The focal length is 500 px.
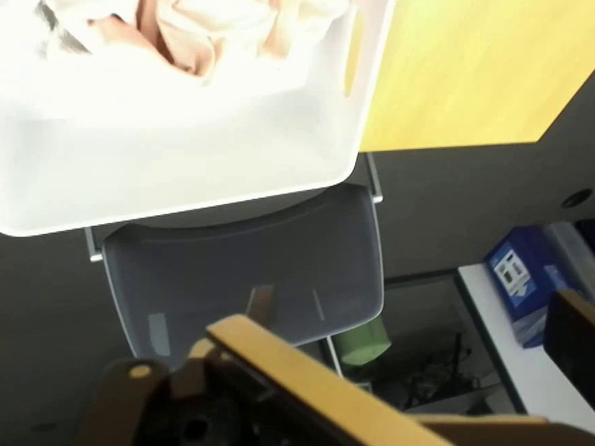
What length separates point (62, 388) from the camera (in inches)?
134.12

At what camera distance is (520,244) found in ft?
12.32

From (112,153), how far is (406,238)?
281.9cm

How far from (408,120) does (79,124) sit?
47.3cm

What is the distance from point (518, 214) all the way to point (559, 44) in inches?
114.77

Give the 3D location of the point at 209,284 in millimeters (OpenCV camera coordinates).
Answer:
(-159, 113, 919)

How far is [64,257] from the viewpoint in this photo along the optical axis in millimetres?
2233

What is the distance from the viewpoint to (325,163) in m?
0.64

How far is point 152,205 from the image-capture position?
1.917ft

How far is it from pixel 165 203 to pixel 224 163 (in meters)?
0.09

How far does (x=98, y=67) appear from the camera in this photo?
0.50m

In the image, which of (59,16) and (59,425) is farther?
(59,425)

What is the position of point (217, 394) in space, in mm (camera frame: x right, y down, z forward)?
(-17, 37, 109)

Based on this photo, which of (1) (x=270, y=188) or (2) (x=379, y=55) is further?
(1) (x=270, y=188)

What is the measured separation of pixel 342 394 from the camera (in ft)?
0.29

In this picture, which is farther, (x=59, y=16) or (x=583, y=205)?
(x=583, y=205)

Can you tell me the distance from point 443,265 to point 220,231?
314.6 cm

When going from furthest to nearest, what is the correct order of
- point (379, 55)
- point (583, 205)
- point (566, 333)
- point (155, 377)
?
point (583, 205) > point (379, 55) > point (566, 333) > point (155, 377)

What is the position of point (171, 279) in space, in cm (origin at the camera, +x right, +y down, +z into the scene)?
(-22.2, 10.0, 90.0)

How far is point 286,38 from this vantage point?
1.720 feet

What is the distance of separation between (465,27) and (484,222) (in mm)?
2924

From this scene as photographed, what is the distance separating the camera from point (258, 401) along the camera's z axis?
0.09m

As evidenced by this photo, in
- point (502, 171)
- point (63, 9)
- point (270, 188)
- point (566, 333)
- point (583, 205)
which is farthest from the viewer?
point (583, 205)
